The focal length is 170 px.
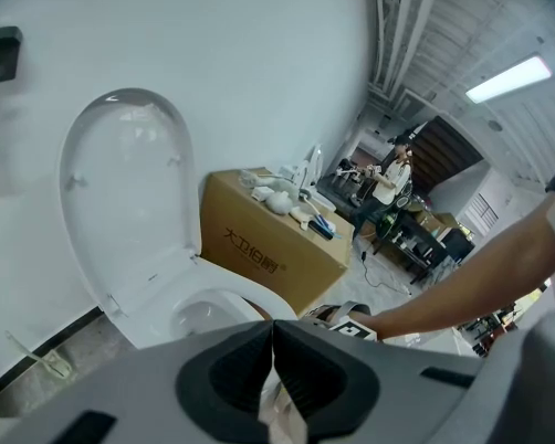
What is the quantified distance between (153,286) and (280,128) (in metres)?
1.19

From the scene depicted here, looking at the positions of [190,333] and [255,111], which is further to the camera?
[255,111]

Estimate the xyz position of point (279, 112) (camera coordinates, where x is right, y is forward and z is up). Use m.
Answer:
(0.016, 0.997, 0.714)

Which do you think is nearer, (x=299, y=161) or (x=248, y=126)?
(x=248, y=126)

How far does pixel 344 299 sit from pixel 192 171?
160.1 centimetres

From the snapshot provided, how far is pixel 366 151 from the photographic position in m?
4.12

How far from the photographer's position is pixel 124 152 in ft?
0.88

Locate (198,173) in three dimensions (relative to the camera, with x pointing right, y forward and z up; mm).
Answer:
(-371, 739, 235)

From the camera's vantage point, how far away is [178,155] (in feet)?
1.33

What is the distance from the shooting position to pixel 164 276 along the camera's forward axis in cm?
45.0

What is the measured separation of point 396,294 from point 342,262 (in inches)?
78.35

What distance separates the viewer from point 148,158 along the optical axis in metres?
0.33

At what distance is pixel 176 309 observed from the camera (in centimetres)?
42.1

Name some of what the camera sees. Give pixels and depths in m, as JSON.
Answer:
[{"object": "lid", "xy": [132, 192], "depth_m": 0.320}]

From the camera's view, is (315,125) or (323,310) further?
(315,125)

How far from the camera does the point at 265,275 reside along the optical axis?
819mm

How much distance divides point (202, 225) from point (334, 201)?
2.65 m

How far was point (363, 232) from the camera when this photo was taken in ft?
9.70
